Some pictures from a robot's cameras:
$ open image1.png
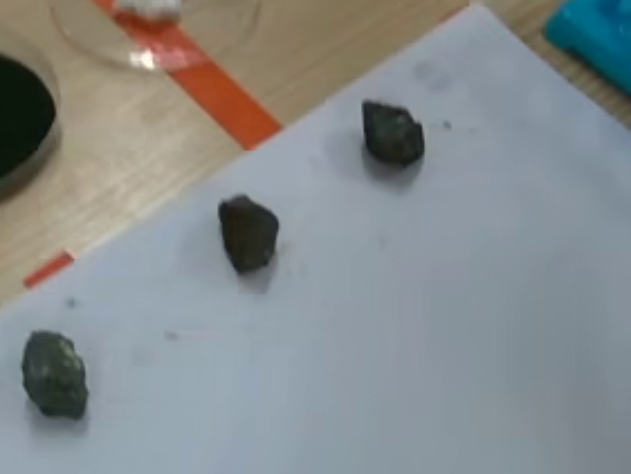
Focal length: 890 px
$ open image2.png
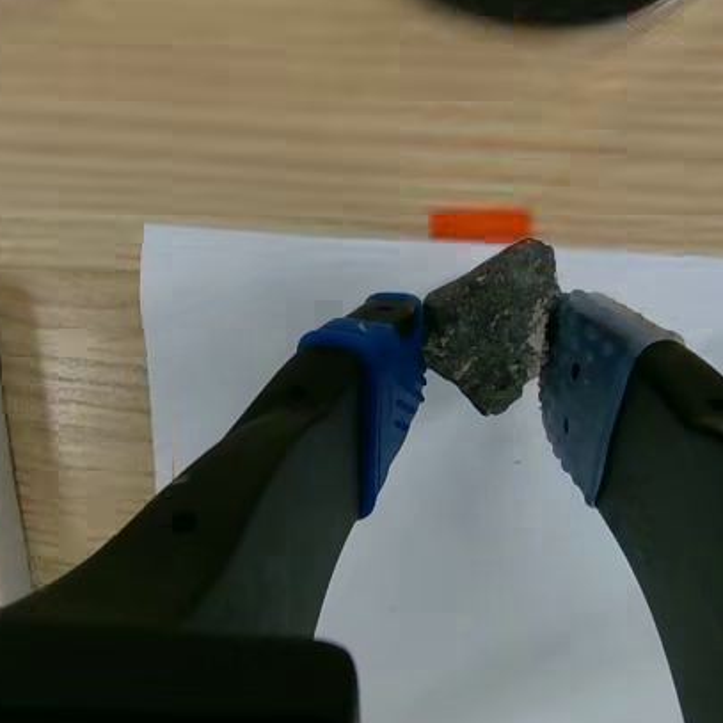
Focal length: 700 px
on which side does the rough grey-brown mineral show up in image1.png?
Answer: Left
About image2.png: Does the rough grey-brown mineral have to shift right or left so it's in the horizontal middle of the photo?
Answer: Left
